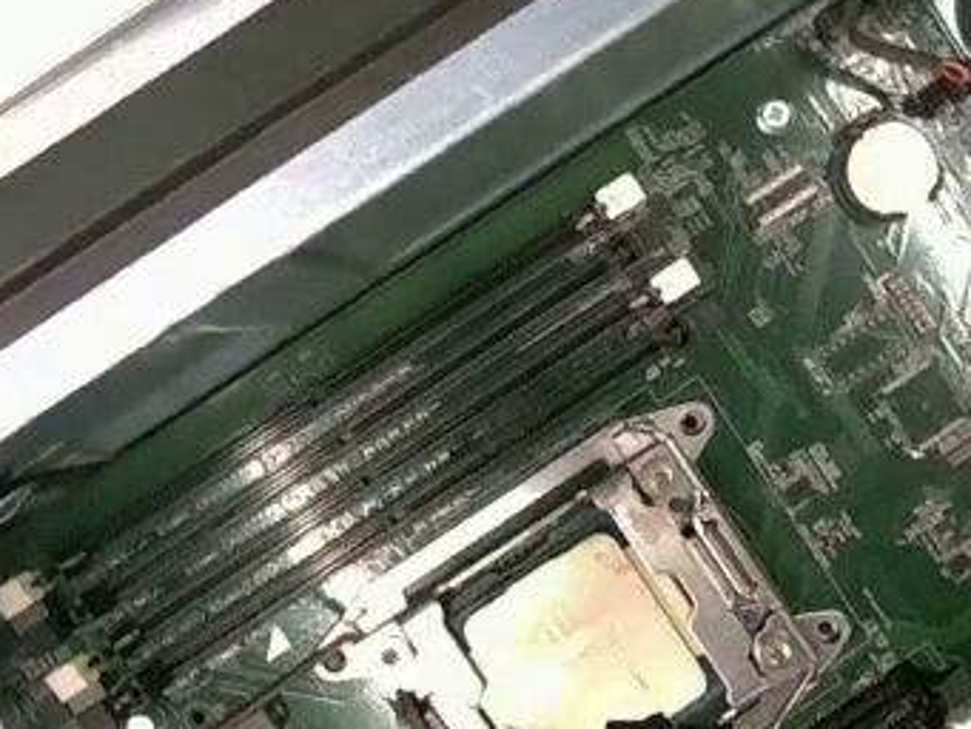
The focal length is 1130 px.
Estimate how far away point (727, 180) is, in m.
0.249
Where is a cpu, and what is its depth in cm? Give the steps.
Position in the image: (585, 639)
Endpoints: (495, 725), (659, 602)
Size in the image = √((659 − 495)² + (725 − 602)²) = 205 px
Real size ≈ 4.5 cm
Depth = focal length × real size ÷ size in the image = 1130 × 4.5 ÷ 205 = 24.8 cm
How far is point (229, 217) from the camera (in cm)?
9.8
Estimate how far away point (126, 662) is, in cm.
23.9
